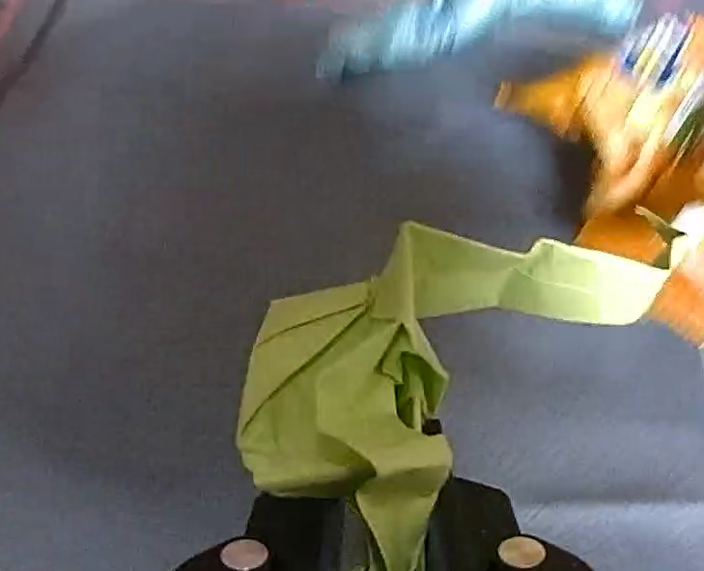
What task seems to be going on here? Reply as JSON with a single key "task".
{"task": "picking up or moving a crumpled item"}
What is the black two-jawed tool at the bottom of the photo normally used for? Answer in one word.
Gripping
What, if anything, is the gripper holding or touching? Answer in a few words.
A crumpled, folded light green sheet
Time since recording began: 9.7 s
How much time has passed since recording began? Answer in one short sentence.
9.7 seconds have passed since recording began.
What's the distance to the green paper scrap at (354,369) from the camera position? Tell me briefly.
The green paper scrap at (354,369) sits 97 millimetres from the camera.
